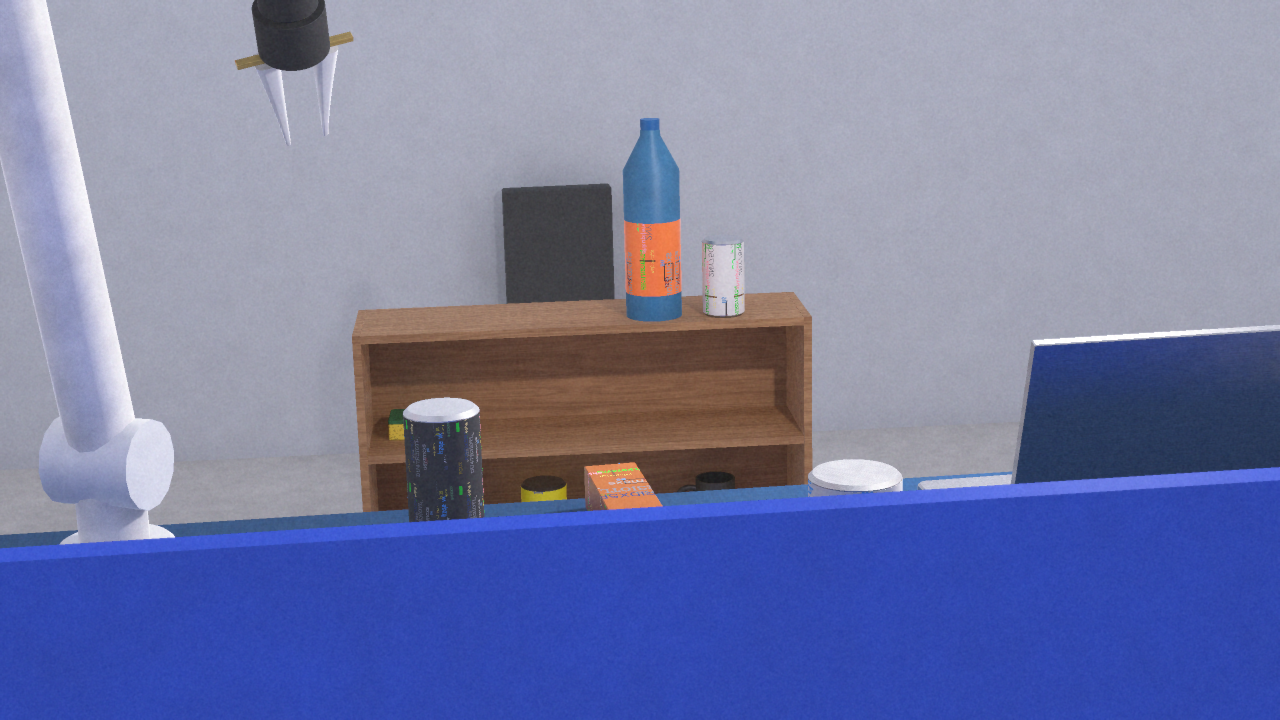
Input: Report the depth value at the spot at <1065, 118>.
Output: roughly 5.01 m
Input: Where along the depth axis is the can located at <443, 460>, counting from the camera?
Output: roughly 1.66 m
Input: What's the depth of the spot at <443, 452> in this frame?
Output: roughly 1.66 m
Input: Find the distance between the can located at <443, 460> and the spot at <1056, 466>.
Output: roughly 0.51 m
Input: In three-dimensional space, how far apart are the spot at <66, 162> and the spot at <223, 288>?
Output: roughly 3.51 m
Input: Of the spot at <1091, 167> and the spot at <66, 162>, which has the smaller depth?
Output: the spot at <66, 162>
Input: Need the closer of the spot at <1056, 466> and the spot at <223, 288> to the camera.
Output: the spot at <1056, 466>
